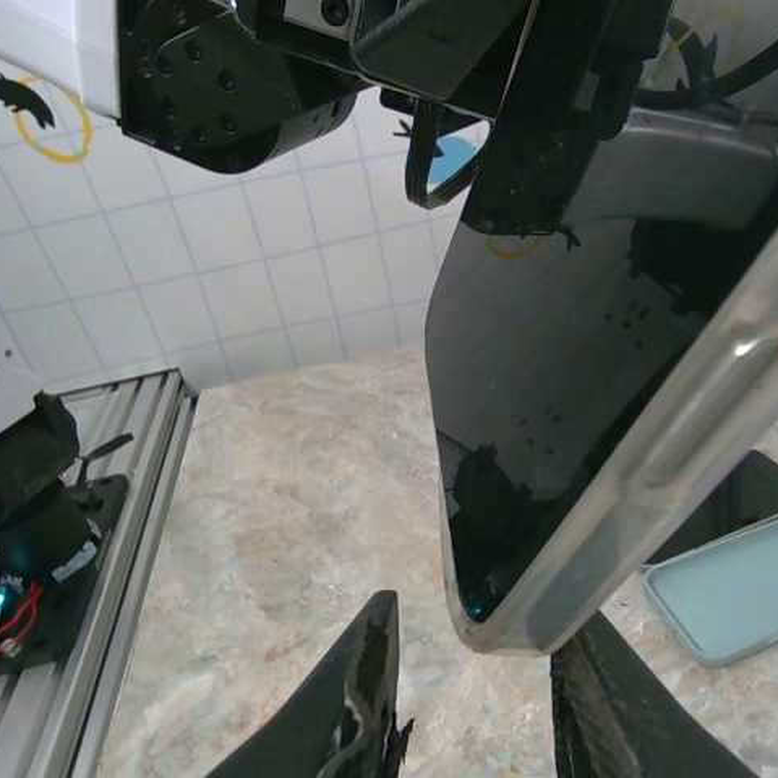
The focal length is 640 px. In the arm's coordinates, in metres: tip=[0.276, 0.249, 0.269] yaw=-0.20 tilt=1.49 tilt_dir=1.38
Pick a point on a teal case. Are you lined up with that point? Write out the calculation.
Teal case: at (775, 584)
Going straight down, the gripper lands at: (478, 621)
Offset right in the picture ~ 0.163 m
Offset up in the picture ~ 0.219 m
Picture right, in the arm's axes = (cos(yaw), sin(yaw)) = (cos(-0.20), sin(-0.20)) = (0.980, -0.199)
Picture up, in the arm's axes = (-sin(yaw), cos(yaw)) = (0.199, 0.980)
Move = offset right * picture right + offset up * picture up = 0.163 * (0.980, -0.199) + 0.219 * (0.199, 0.980) = (0.203, 0.182) m
New position = tip + move = (0.276, 0.249) + (0.203, 0.182) = (0.479, 0.431) m
Distance to move = sqrt(0.203**2 + 0.182**2) = 0.273 m
Lined up (within 0.02 m)? 0.273 >= 0.02, so no
